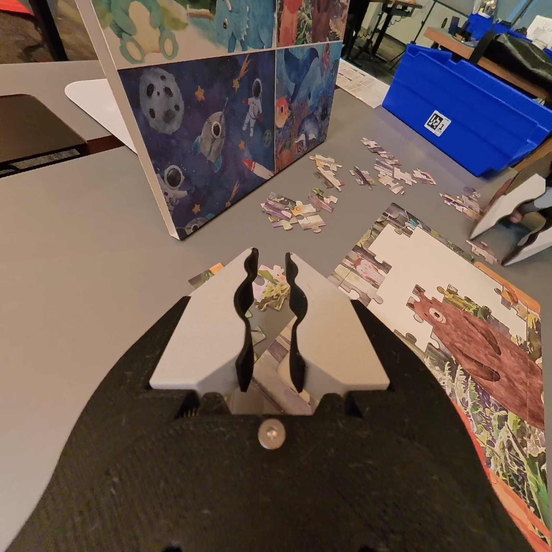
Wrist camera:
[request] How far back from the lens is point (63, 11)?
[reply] 1.88 m
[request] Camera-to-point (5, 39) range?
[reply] 1.48 m
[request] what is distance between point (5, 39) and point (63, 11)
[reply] 0.76 m
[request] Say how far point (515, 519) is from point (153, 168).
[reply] 0.33 m
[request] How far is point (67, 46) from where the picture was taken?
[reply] 1.61 m
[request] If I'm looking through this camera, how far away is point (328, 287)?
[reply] 0.10 m
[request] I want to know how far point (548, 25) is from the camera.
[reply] 1.59 m
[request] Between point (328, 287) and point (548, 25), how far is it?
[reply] 2.93 m
